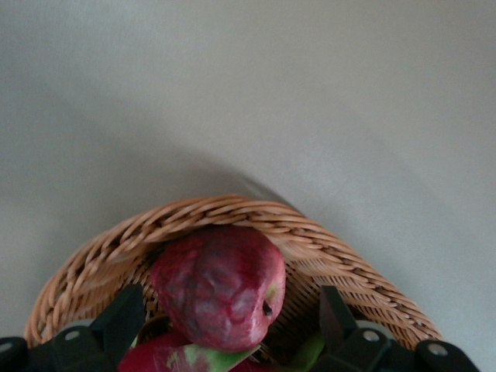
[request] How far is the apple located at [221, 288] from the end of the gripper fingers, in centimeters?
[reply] The apple located at [221, 288] is 1.6 centimeters away.
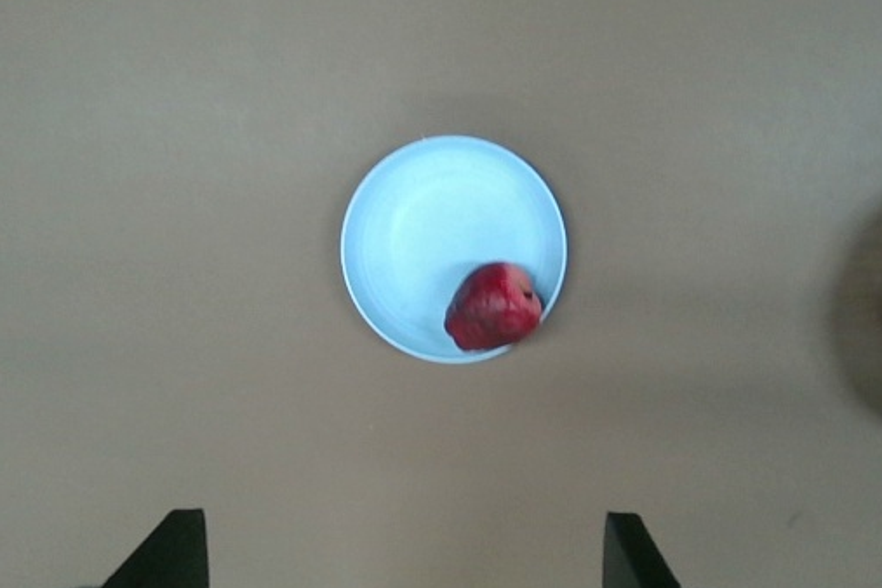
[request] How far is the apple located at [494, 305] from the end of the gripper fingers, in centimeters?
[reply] The apple located at [494, 305] is 39.9 centimeters away.
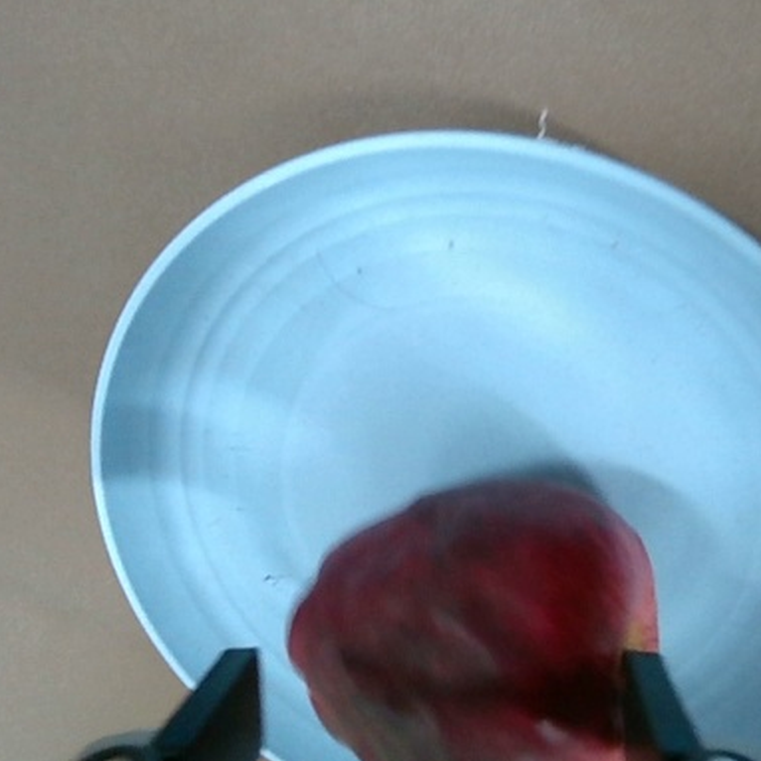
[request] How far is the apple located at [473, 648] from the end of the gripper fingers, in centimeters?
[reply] The apple located at [473, 648] is 2.5 centimeters away.
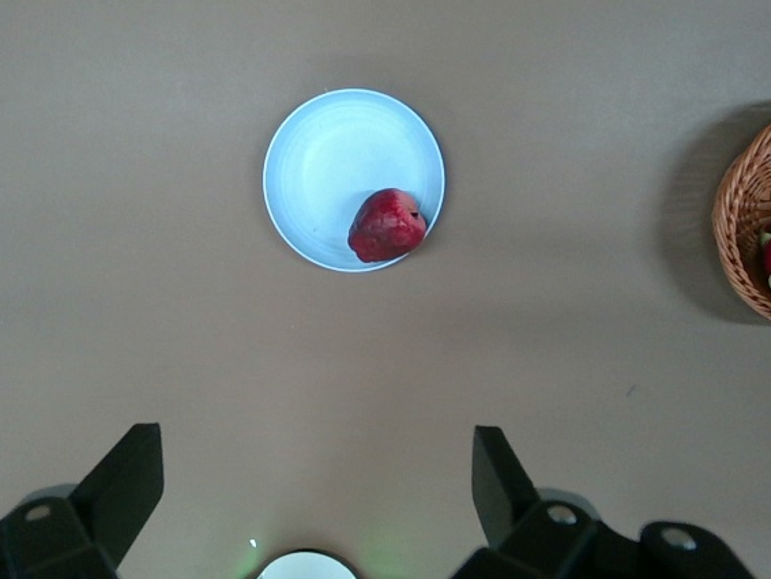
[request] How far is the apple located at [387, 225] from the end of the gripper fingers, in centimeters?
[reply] The apple located at [387, 225] is 39.1 centimeters away.
